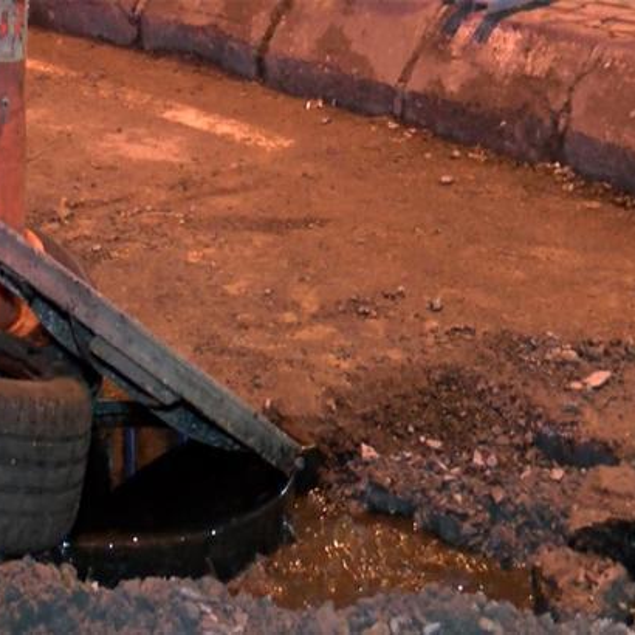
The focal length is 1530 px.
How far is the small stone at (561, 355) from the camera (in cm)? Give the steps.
Edges: (545, 356), (581, 357)
Physical size: about 10.5 cm
Apparent size = sqrt((581 - 545)^2 + (357 - 356)^2) = 36 px
Depth = focal length * physical size / apparent size = 1530 * 10.5 / 36 = 446.2 cm
